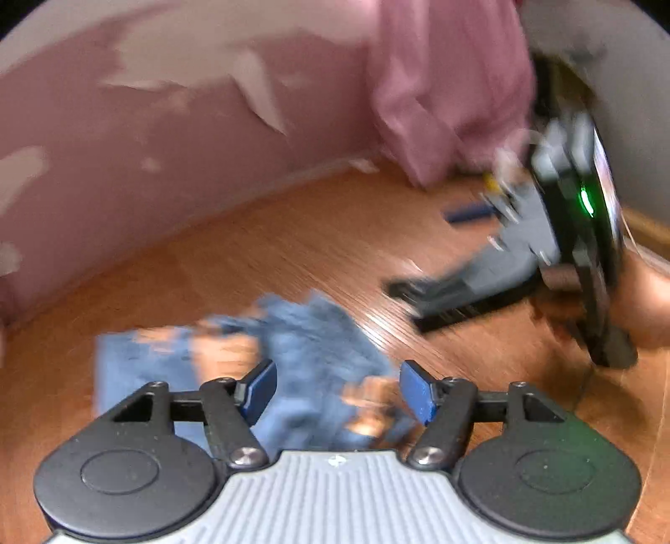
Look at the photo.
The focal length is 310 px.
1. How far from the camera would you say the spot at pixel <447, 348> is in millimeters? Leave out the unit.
241
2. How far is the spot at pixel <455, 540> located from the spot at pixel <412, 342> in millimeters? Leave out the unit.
222
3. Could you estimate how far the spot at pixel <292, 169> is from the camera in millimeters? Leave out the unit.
619
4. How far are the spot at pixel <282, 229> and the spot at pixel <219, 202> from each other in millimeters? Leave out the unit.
207
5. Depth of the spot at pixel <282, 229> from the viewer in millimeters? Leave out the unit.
435
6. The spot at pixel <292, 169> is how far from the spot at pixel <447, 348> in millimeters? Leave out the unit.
517
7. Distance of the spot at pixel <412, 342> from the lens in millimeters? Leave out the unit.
251
